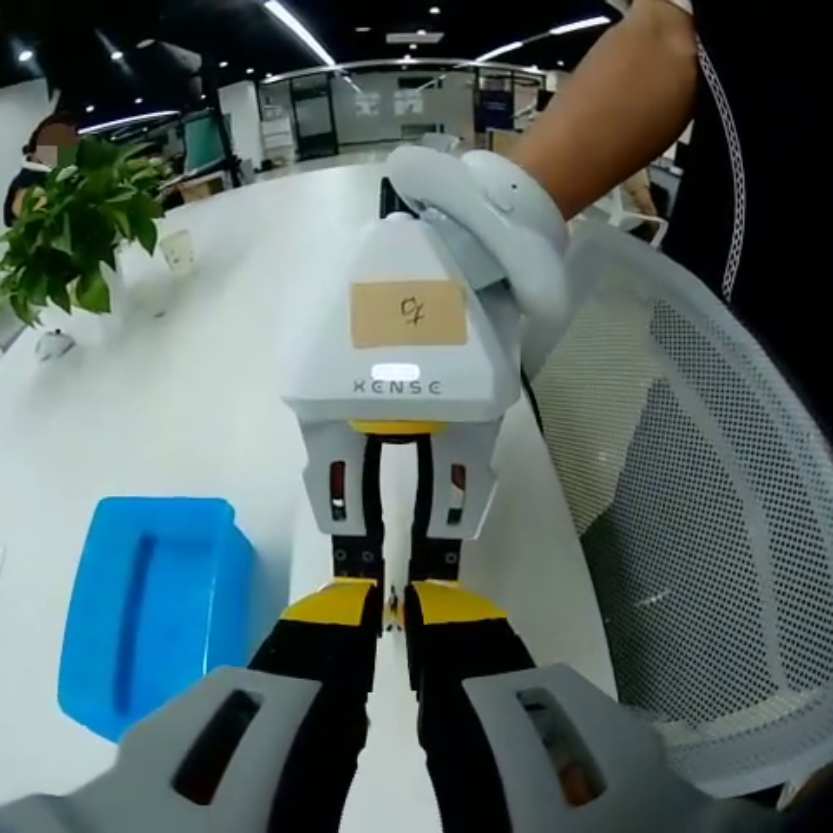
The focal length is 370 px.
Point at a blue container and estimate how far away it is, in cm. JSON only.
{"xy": [157, 616], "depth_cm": 19.3}
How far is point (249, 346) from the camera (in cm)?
40.1
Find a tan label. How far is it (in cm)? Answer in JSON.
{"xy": [394, 313], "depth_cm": 8.0}
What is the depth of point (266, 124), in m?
4.274
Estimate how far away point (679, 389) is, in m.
0.206
